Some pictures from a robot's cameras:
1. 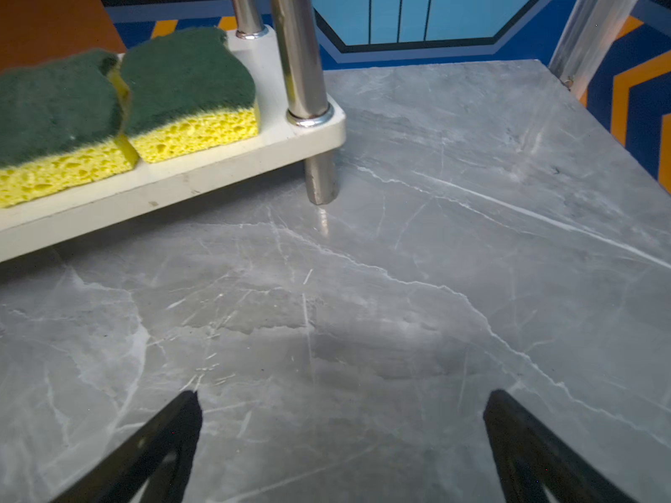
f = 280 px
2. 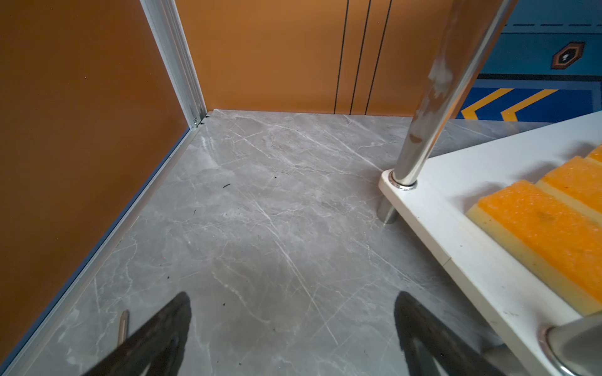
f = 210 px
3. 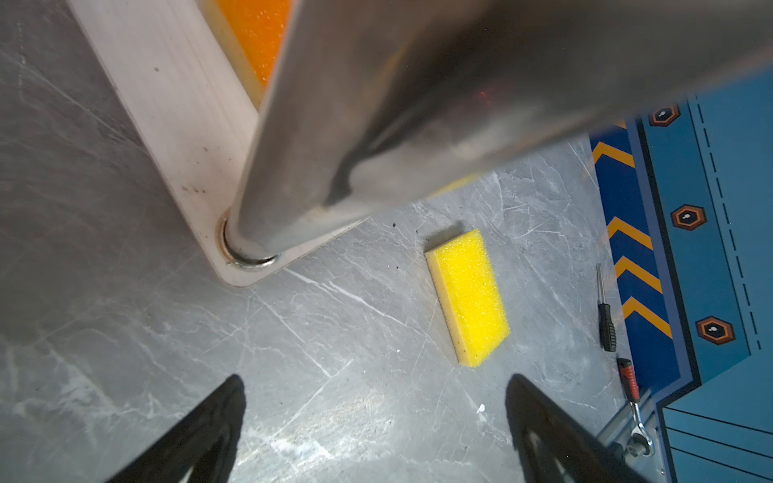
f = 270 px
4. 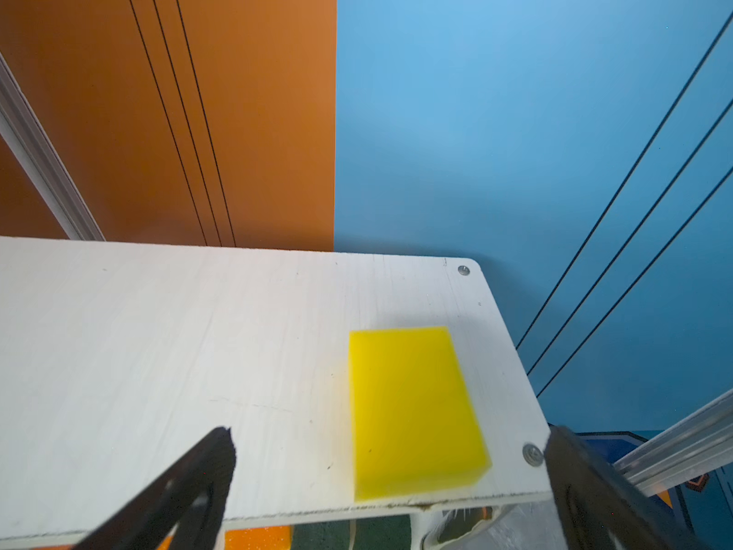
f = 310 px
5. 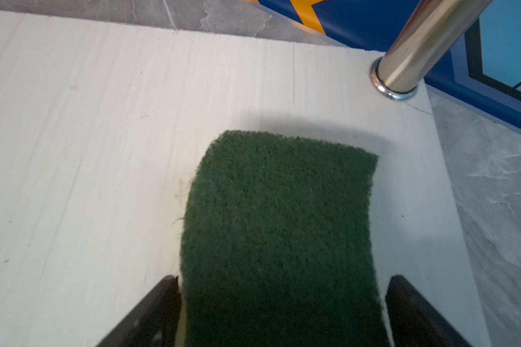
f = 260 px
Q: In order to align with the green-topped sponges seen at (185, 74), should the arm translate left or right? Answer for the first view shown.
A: left
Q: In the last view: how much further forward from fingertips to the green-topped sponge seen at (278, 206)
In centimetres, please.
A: 1.1 centimetres
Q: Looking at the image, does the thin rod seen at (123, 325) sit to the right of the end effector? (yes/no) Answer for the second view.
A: no
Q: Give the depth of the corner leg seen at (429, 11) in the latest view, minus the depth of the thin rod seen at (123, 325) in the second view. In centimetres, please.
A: -8.7 centimetres
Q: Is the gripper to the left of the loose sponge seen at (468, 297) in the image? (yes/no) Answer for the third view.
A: yes
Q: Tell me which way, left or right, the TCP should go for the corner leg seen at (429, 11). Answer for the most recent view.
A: right
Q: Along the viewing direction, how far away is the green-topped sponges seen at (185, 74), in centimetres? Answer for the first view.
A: 16.1 centimetres
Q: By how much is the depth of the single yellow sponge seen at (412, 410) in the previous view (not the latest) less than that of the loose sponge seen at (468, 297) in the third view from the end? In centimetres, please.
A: 10.9 centimetres
